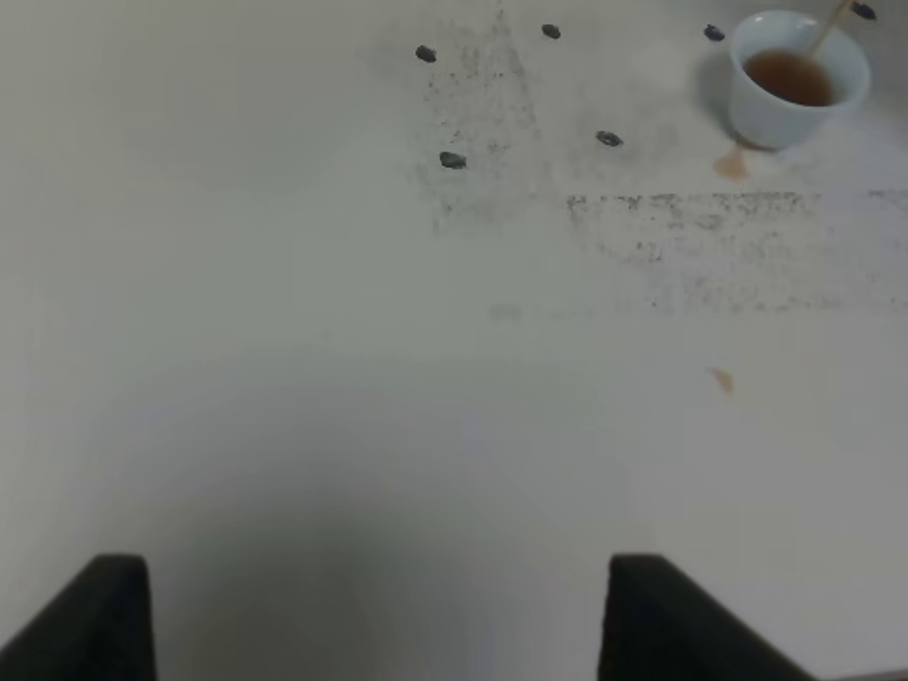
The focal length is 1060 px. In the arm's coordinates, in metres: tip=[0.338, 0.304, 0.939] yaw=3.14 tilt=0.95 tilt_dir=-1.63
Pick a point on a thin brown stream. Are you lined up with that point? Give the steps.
Thin brown stream: pixel (842, 9)
Spot straight below the gripper: below the image
Offset right in the image: about 0.219 m
Offset up in the image: about 0.308 m
Image right, in the arm's axes = (cos(yaw), sin(yaw)) = (cos(3.14), sin(3.14)) = (-1.000, 0.002)
Image up, in the arm's axes = (-sin(yaw), cos(yaw)) = (-0.002, -1.000)
Move = offset right * image right + offset up * image up = 0.219 * (-1.000, 0.002) + 0.308 * (-0.002, -1.000) = (-0.220, -0.308) m
New position = tip + move = (0.338, 0.304) + (-0.220, -0.308) = (0.118, -0.004) m
Distance to move = sqrt((-0.220)^2 + (-0.308)^2) = 0.379 m
Lined up (within 0.02 m)? 0.379 >= 0.02, so no
